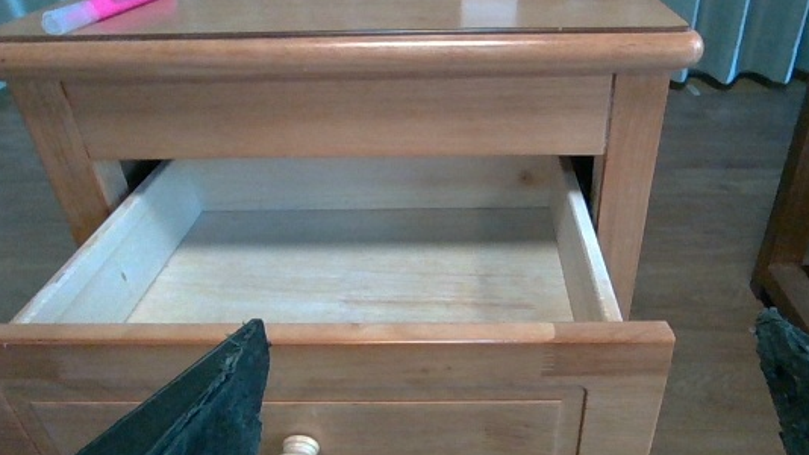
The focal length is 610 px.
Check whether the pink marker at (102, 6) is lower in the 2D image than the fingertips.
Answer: no
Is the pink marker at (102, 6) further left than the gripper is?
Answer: yes
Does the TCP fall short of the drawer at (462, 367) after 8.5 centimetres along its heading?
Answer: yes
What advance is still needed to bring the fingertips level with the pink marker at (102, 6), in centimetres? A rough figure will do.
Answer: ~35 centimetres
